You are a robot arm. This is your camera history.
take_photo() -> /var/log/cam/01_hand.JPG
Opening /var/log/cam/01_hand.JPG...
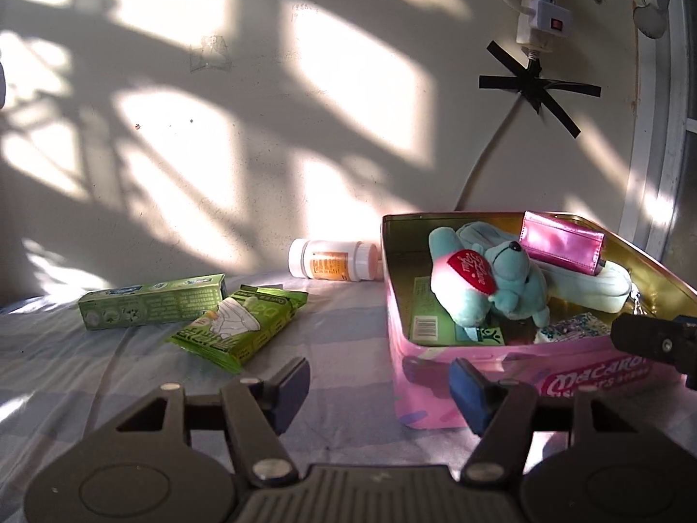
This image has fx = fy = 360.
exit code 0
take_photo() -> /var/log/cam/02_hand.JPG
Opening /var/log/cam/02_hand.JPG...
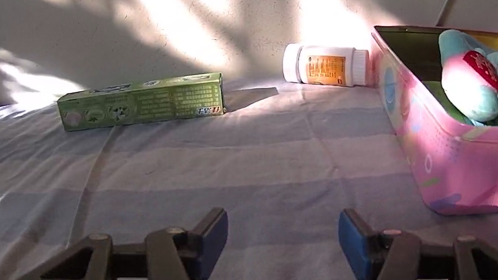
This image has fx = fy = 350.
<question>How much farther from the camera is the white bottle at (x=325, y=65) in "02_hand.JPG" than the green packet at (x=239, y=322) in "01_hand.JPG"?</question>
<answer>9.3 centimetres</answer>
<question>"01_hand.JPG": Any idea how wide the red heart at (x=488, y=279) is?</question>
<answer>4.3 centimetres</answer>
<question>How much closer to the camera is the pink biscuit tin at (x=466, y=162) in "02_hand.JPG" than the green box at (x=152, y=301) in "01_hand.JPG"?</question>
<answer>15.3 centimetres</answer>
